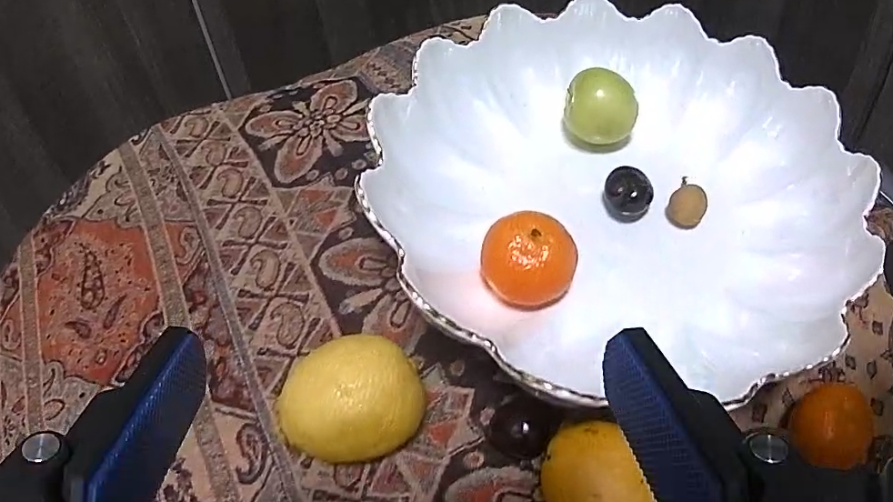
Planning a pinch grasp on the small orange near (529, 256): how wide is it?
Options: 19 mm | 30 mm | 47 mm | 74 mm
47 mm
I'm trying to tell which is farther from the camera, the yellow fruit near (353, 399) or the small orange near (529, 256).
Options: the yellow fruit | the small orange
the small orange
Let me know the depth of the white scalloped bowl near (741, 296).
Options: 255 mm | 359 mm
255 mm
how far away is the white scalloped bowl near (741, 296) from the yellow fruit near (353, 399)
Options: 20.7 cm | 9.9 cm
20.7 cm
